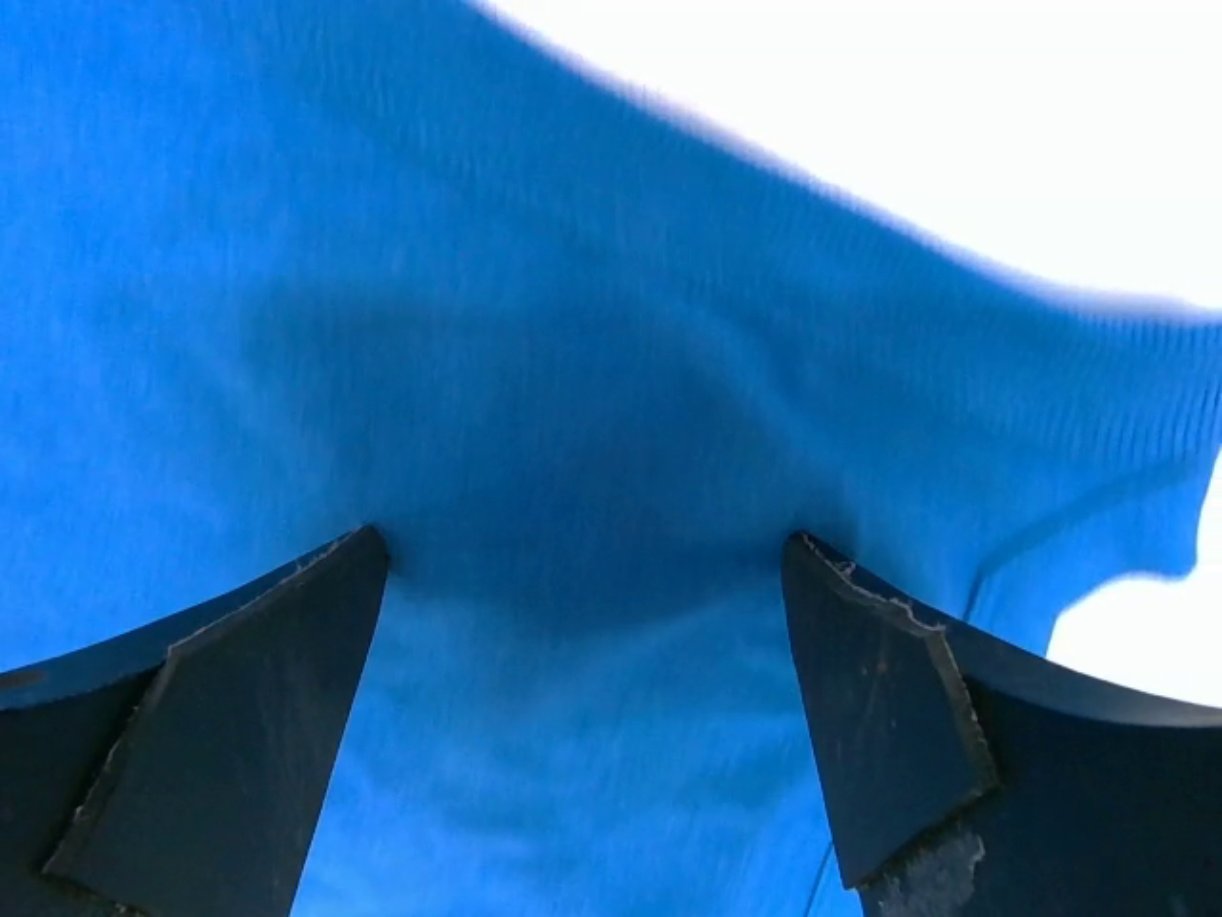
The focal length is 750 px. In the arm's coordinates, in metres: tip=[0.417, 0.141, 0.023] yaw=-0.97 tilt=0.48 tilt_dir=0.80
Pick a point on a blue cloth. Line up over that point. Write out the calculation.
Blue cloth: at (346, 266)
Spot straight below the gripper: (581, 547)
Offset right in the image ≈ -0.041 m
Offset up in the image ≈ 0.055 m
Image right, in the arm's axes = (cos(yaw), sin(yaw)) = (cos(-0.97), sin(-0.97)) = (0.565, -0.825)
Image up, in the arm's axes = (-sin(yaw), cos(yaw)) = (0.825, 0.565)
Move = offset right × image right + offset up × image up = -0.041 × (0.565, -0.825) + 0.055 × (0.825, 0.565) = (0.022, 0.065) m
Goal = tip + move = (0.417, 0.141) + (0.022, 0.065) = (0.439, 0.206) m
Distance to move = √(0.022² + 0.065²) = 0.069 m
Lined up already (within 0.02 m)? 0.069 ≥ 0.02, so no
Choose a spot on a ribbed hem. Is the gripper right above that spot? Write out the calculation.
Ribbed hem: at (434, 77)
Spot straight below the gripper: (581, 547)
Offset right in the image ≈ -0.022 m
Offset up in the image ≈ 0.084 m
Image right, in the arm's axes = (cos(yaw), sin(yaw)) = (cos(-0.97), sin(-0.97)) = (0.565, -0.825)
Image up, in the arm's axes = (-sin(yaw), cos(yaw)) = (0.825, 0.565)
Move = offset right × image right + offset up × image up = -0.022 × (0.565, -0.825) + 0.084 × (0.825, 0.565) = (0.057, 0.066) m
Goal = tip + move = (0.417, 0.141) + (0.057, 0.066) = (0.474, 0.207) m
Distance to move = √(0.057² + 0.066²) = 0.087 m
Lined up (within 0.02 m)? 0.087 ≥ 0.02, so no
